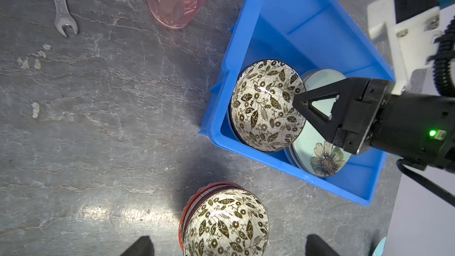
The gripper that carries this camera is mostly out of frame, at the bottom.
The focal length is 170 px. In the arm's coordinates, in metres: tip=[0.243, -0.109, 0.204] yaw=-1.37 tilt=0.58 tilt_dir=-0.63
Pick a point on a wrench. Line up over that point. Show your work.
Wrench: at (64, 19)
Where the gripper would land: (169, 174)
Gap right in the image ≈ -0.112 m
Gap up in the image ≈ 0.183 m
Image right, in the arm's axes = (cos(yaw), sin(yaw)) = (cos(-1.37), sin(-1.37)) = (0.199, -0.980)
Image up, in the arm's axes = (-sin(yaw), cos(yaw)) = (0.980, 0.199)
Move = gap right × image right + gap up × image up = -0.112 × (0.199, -0.980) + 0.183 × (0.980, 0.199) = (0.157, 0.146) m
New position = tip + move = (0.243, -0.109) + (0.157, 0.146) = (0.400, 0.037) m
Length of the move = √(0.157² + 0.146²) = 0.214 m
Lined up before moving (within 0.02 m)? 0.214 ≥ 0.02, so no
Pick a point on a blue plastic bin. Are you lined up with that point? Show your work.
Blue plastic bin: at (306, 33)
Where the gripper would land: (169, 174)
Gap right in the image ≈ 0.229 m
Gap up in the image ≈ 0.221 m
Image right, in the arm's axes = (cos(yaw), sin(yaw)) = (cos(-1.37), sin(-1.37)) = (0.199, -0.980)
Image up, in the arm's axes = (-sin(yaw), cos(yaw)) = (0.980, 0.199)
Move = gap right × image right + gap up × image up = 0.229 × (0.199, -0.980) + 0.221 × (0.980, 0.199) = (0.262, -0.180) m
New position = tip + move = (0.243, -0.109) + (0.262, -0.180) = (0.505, -0.289) m
Length of the move = √(0.262² + (-0.180)²) = 0.318 m
Lined up (within 0.02 m)? 0.318 ≥ 0.02, so no
